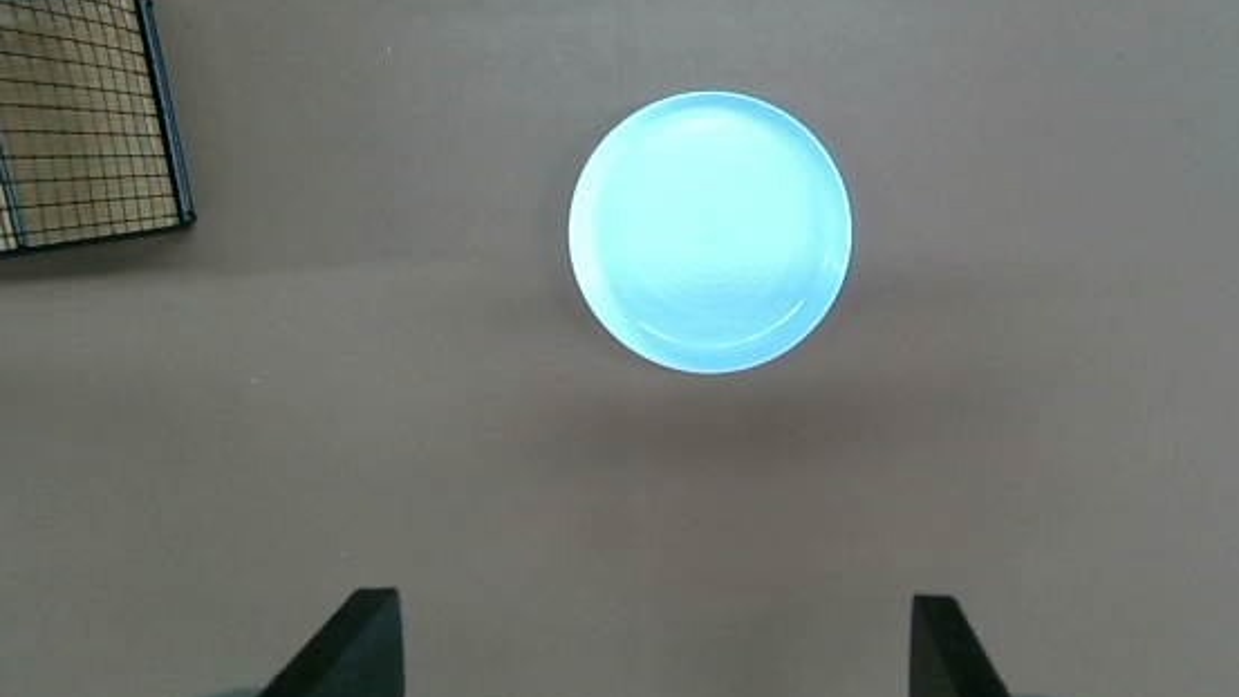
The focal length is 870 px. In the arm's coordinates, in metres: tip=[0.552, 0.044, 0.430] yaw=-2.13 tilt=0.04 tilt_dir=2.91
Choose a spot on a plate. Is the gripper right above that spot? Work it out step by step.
Plate: pixel (709, 220)
Going straight down, the gripper lands at: (691, 291)
Error right in the image ≈ 0.012 m
Error up in the image ≈ 0.048 m
Image right, in the arm's axes = (cos(yaw), sin(yaw)) = (cos(-2.13), sin(-2.13)) = (-0.531, -0.848)
Image up, in the arm's axes = (-sin(yaw), cos(yaw)) = (0.848, -0.531)
Move = error right * image right + error up * image up = 0.012 * (-0.531, -0.848) + 0.048 * (0.848, -0.531) = (0.034, -0.036) m
Target = tip + move = (0.552, 0.044) + (0.034, -0.036) = (0.586, 0.008) m
Length of the move = sqrt(0.034^2 + (-0.036)^2) = 0.050 m
Lined up (within 0.02 m)? 0.050 >= 0.02, so no
